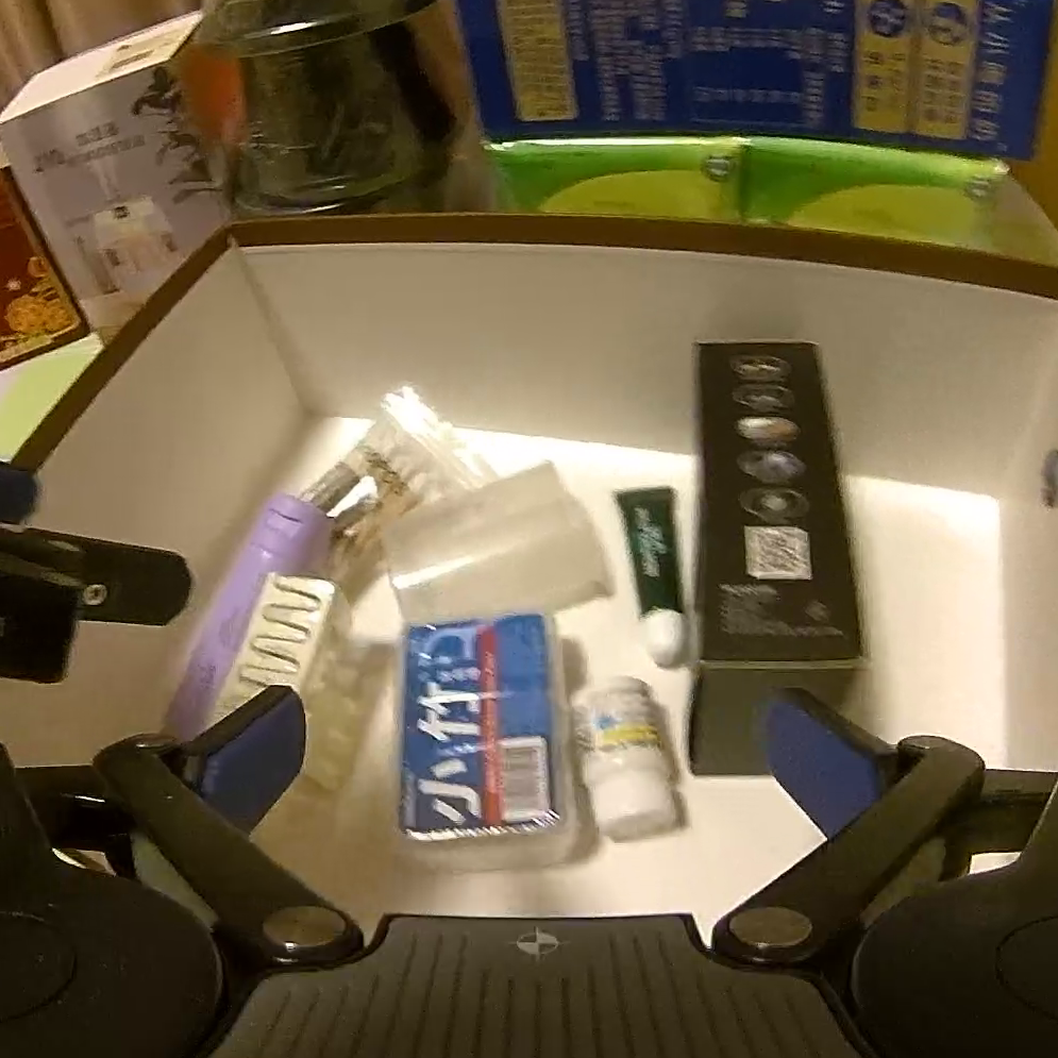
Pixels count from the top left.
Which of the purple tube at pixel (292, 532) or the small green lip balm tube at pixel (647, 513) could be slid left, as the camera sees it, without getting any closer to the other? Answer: The purple tube
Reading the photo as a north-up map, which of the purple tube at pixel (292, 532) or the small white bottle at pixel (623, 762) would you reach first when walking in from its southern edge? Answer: The small white bottle
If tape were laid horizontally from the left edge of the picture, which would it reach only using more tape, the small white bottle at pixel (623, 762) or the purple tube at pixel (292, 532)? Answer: The small white bottle
